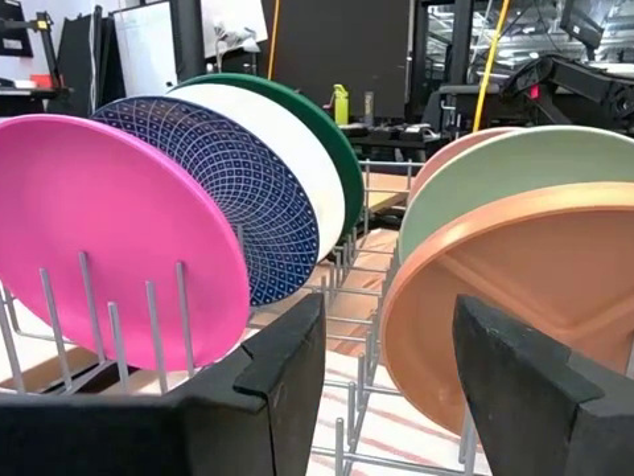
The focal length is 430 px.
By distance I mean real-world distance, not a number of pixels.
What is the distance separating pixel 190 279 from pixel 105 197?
0.075 m

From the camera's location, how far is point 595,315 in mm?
197

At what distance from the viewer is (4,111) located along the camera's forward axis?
9.321 ft

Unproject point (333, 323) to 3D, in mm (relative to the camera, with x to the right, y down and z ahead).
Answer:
(20, 100, 500)

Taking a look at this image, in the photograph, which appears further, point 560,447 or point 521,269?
point 521,269

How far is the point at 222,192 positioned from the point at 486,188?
0.661 feet

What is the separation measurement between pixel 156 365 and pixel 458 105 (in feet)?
3.303

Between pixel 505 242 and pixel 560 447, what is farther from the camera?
pixel 505 242

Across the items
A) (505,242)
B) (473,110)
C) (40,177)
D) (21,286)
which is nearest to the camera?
(505,242)

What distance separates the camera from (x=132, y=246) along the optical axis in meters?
0.298

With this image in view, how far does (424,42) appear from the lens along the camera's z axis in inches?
128.73

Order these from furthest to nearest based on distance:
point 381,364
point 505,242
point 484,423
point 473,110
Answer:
point 473,110
point 381,364
point 505,242
point 484,423

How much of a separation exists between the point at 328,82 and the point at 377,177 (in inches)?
93.25

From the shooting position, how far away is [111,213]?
0.942ft

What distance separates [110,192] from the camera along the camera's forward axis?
278 millimetres

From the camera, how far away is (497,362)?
7.7 cm

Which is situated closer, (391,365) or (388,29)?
(391,365)

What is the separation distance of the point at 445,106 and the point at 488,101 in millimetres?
124

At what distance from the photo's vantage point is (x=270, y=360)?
7.0cm

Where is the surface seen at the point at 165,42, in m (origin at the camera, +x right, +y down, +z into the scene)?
(-1.337, -1.733, 3.892)

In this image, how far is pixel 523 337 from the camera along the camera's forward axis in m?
0.076

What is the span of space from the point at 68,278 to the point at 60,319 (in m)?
0.048

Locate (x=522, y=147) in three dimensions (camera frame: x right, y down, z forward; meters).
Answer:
(0.133, -0.058, 0.268)
